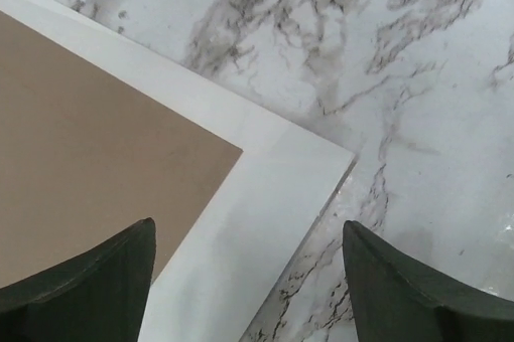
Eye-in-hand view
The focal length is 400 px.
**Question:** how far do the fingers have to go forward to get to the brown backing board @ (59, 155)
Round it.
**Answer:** The brown backing board lies ahead of the gripper tips, along the gripper axis, by 0.08 m.

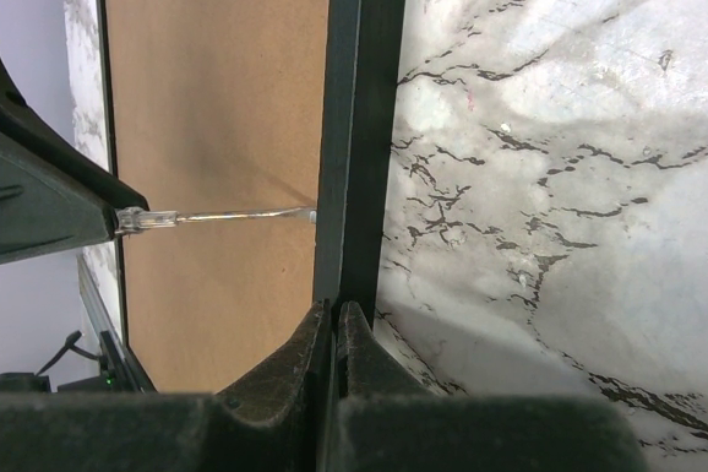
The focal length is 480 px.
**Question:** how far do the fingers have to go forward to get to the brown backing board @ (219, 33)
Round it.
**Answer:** The brown backing board lies ahead of the gripper tips, along the gripper axis, by 0.12 m.

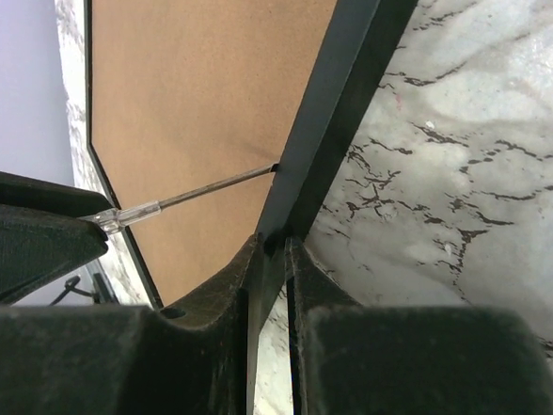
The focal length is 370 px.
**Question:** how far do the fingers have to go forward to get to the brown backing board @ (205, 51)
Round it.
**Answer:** The brown backing board lies ahead of the gripper tips, along the gripper axis, by 0.10 m.

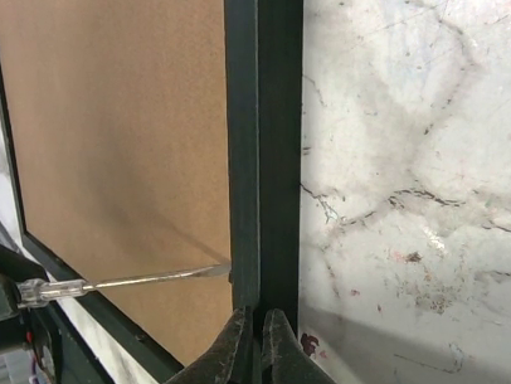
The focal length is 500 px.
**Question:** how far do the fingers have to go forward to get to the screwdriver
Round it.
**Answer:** The screwdriver lies ahead of the gripper tips, along the gripper axis, by 0.02 m.

